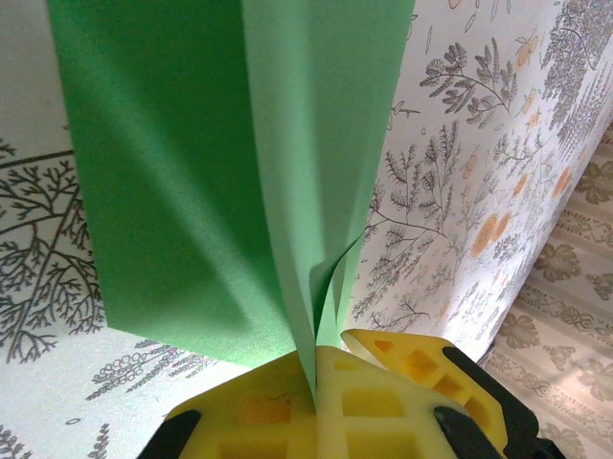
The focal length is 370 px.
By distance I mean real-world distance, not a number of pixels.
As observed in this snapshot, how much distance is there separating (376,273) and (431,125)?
2.84 inches

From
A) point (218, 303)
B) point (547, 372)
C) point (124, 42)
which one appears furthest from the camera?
point (547, 372)

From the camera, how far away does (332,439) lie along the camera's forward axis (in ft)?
0.18

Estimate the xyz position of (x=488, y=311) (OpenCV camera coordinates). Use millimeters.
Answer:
(223, 102, 465)

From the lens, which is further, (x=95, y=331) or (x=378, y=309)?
(x=378, y=309)

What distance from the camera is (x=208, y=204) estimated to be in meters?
0.09

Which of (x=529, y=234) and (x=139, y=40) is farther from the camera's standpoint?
(x=529, y=234)

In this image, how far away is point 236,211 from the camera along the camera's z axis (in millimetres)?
97

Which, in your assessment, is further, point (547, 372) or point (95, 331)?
point (547, 372)

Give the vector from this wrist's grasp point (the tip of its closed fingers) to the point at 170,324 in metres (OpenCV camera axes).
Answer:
(-0.040, -0.009, 0.007)

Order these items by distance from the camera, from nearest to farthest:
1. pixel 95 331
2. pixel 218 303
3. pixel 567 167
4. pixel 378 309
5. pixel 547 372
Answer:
pixel 95 331
pixel 218 303
pixel 378 309
pixel 567 167
pixel 547 372

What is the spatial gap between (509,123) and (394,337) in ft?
0.52

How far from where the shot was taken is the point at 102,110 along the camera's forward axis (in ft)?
0.22

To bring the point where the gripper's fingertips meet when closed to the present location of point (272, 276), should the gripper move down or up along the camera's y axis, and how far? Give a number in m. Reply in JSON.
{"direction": "up", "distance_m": 0.020}

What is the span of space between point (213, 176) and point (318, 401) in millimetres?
54

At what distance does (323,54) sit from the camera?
0.10 metres

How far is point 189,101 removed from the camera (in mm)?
77

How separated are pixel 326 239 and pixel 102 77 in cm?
8.5

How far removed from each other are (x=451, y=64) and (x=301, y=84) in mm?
82

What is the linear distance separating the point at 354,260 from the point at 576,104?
11.77 inches

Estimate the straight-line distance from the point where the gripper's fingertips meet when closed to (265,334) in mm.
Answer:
39

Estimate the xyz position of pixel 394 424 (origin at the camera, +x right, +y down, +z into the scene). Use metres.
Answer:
(0.013, 0.031, 0.059)

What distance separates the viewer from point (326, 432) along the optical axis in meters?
0.06

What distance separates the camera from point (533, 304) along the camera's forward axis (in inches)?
24.95

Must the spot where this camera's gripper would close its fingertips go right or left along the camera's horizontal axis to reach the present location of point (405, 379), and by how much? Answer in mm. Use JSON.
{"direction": "right", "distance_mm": 17}

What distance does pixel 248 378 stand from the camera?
0.07 m

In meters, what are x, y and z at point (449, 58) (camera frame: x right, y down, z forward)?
(0.055, -0.067, 0.144)
